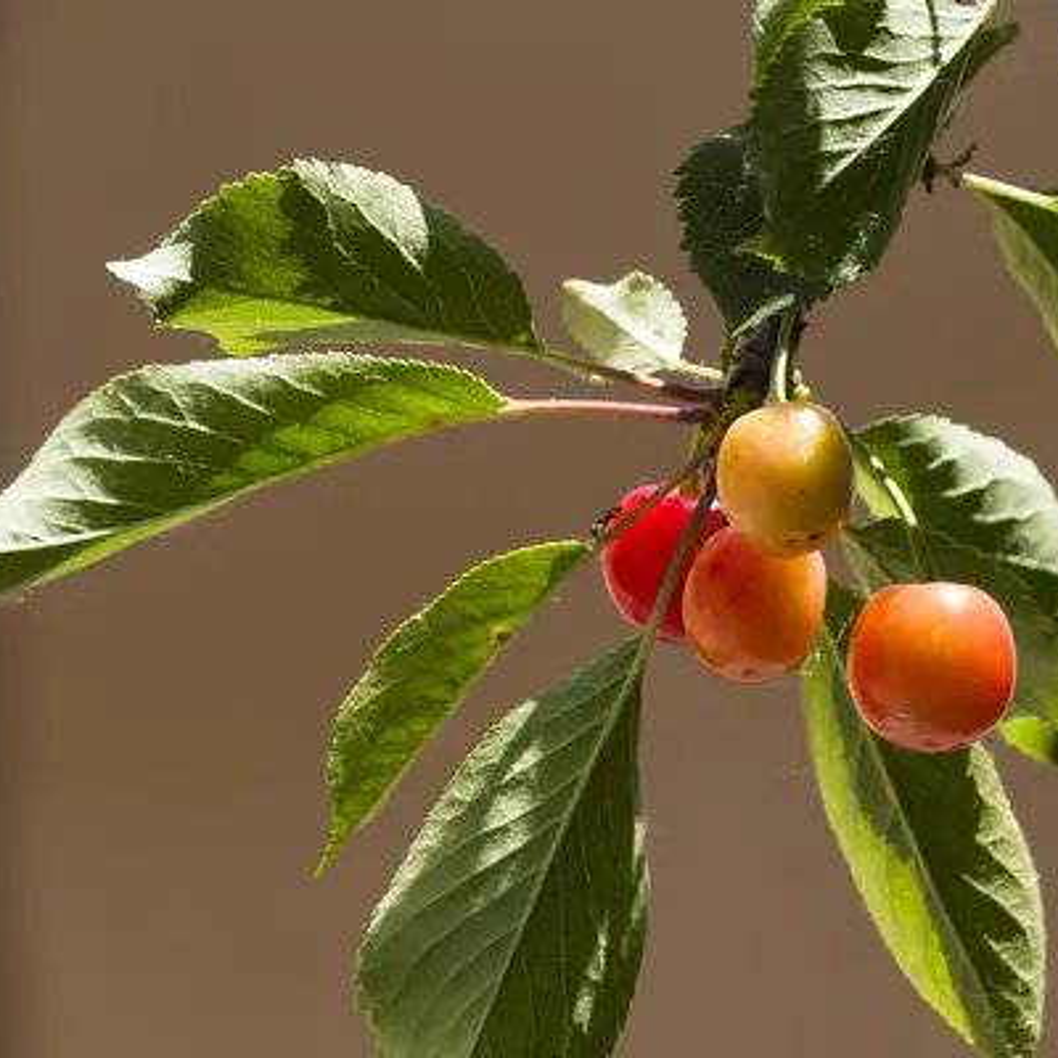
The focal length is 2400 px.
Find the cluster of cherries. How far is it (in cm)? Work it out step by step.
Position in the image: (784, 588)
Edge pixels: (641, 488), (1001, 710)
Span in the image = sqrt((1001 - 641)^2 + (710 - 488)^2) = 423 px
Physical span ≈ 4.7 cm
Distance = focal length * physical span / span in the image = 2400 * 4.7 / 423 = 26.7 cm
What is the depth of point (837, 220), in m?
0.244
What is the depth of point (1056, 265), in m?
0.304
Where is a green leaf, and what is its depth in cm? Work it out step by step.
Position in the image: (331, 268)
Edge pixels: (115, 263), (522, 284)
Span in the image = sqrt((522 - 115)^2 + (284 - 263)^2) = 408 px
Physical span ≈ 4.6 cm
Distance = focal length * physical span / span in the image = 2400 * 4.6 / 408 = 27.1 cm
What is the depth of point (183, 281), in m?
0.265
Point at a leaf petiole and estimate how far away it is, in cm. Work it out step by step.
Position in the image: (651, 384)
Edge pixels: (501, 347), (720, 392)
Span in the image = sqrt((720 - 501)^2 + (392 - 347)^2) = 224 px
Physical span ≈ 2.7 cm
Distance = focal length * physical span / span in the image = 2400 * 2.7 / 224 = 28.9 cm
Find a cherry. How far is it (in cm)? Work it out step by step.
Position in the image: (932, 665)
Edge pixels: (932, 583), (932, 752)
Span in the image = 752 - 583 = 169 px
Physical span ≈ 1.9 cm
Distance = focal length * physical span / span in the image = 2400 * 1.9 / 169 = 27.0 cm
